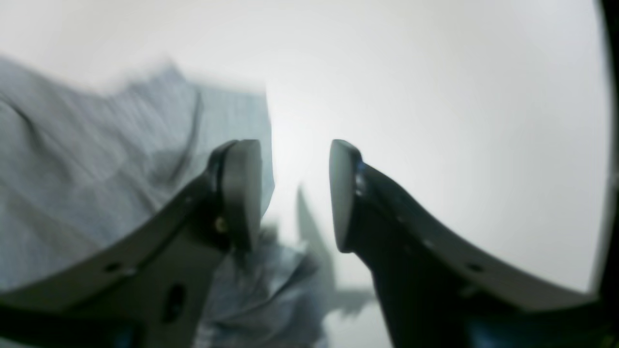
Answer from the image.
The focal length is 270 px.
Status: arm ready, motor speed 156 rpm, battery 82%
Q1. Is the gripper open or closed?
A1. The gripper is open.

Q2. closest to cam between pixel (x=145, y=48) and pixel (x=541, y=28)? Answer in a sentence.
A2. Of pixel (x=145, y=48) and pixel (x=541, y=28), the shallower in depth is pixel (x=145, y=48).

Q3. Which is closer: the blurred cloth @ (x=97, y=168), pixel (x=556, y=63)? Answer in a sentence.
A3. Out of the blurred cloth @ (x=97, y=168) and pixel (x=556, y=63), closest to the camera is the blurred cloth @ (x=97, y=168).

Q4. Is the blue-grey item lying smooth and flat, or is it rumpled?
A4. Rumpled

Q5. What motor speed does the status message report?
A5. The motor speed is 156 rpm.

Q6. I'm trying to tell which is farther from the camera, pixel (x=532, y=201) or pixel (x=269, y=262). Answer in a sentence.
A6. Of the pair pixel (x=532, y=201) and pixel (x=269, y=262), the one farther out is pixel (x=532, y=201).

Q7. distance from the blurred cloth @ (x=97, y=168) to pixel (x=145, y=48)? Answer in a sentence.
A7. The Euclidean distance from the blurred cloth @ (x=97, y=168) to pixel (x=145, y=48) measures 90 mm.

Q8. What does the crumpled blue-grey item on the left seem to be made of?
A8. Soft fabric

